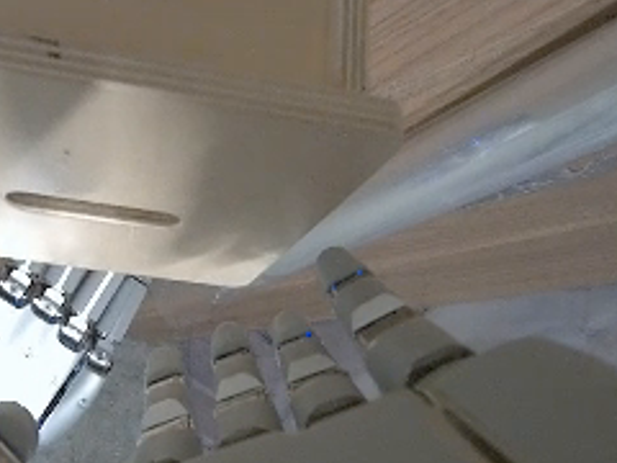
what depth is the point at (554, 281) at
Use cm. approx. 64.8 centimetres
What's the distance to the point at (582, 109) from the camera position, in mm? approx. 291 millimetres
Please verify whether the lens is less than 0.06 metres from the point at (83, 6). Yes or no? no
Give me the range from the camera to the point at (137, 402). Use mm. approx. 1073 millimetres
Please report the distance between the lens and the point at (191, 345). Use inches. approx. 42.5 inches
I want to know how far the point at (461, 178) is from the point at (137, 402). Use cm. approx. 90.2 centimetres
